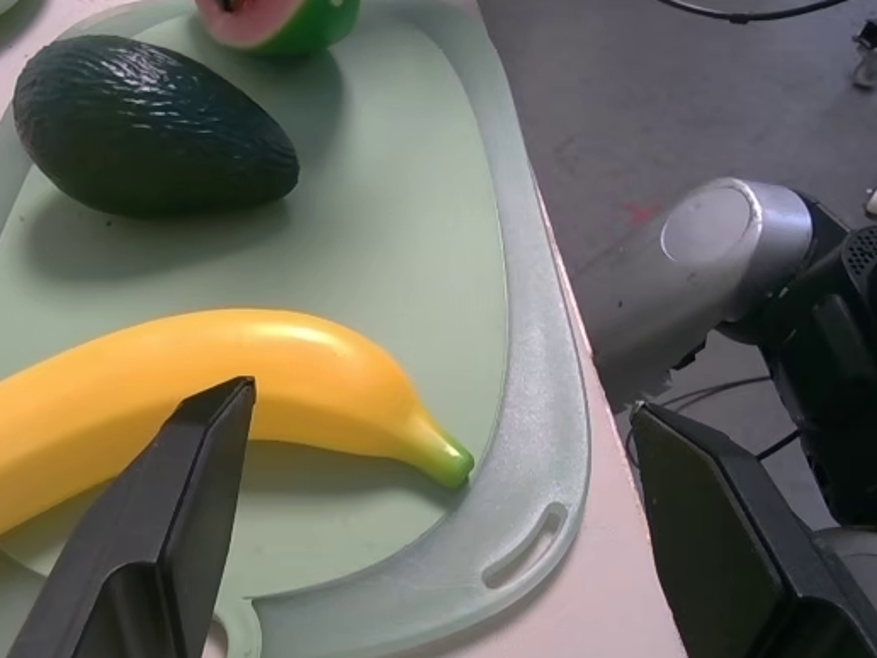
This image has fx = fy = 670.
[request] Setting something down next to the banana at pixel (53, 431) but not between the watermelon wedge at pixel (276, 11) and the banana at pixel (53, 431), which side of the banana at pixel (53, 431) should it go, left or right?
[reply] left
[request] If things can only be pushed rightward in the camera's view, which of the watermelon wedge at pixel (276, 11) or the banana at pixel (53, 431) should be pushed to widen the gap between them?
[reply] the watermelon wedge
[request] A rope from the camera is just long enough to reach the banana at pixel (53, 431). Would it reach the watermelon wedge at pixel (276, 11) too?
[reply] no
[request] Say the avocado at pixel (133, 128) is blown leftward. Does it drift toward the edge or the middle of the image?
[reply] the edge
